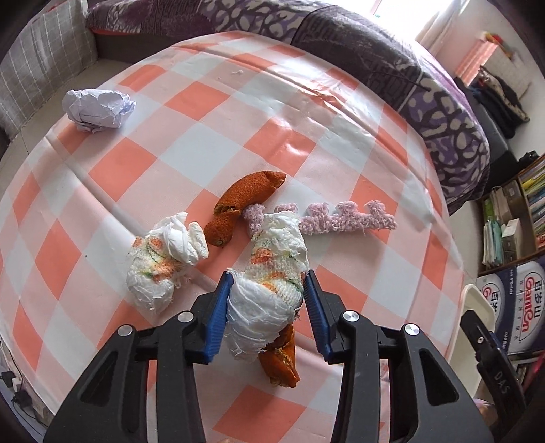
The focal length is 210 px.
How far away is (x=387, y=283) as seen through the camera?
171 millimetres

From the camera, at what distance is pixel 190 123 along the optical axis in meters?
0.18

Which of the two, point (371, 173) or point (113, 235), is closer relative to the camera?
point (113, 235)

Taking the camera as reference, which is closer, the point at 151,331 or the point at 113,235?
the point at 151,331

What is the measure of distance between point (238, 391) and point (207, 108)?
26.3 centimetres

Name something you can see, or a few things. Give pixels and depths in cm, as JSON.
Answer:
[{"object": "orange-and-white checked tablecloth", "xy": [211, 143], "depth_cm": 18.1}]

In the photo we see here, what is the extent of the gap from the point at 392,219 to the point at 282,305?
14.2 cm

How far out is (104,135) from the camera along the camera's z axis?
16.0 centimetres

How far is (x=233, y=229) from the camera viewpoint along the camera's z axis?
159mm

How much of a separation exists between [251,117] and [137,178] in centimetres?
12.9

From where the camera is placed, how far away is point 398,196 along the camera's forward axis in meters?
0.21

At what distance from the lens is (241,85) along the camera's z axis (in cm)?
21.2

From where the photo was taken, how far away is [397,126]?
0.27 meters

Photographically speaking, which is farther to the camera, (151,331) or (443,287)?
(443,287)

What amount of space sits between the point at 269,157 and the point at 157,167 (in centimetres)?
10.4

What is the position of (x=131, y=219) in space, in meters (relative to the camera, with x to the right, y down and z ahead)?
(-0.110, -0.005, 0.143)

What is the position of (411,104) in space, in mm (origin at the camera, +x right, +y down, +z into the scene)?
(286, -242, 294)

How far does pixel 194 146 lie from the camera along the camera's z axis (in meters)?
0.18
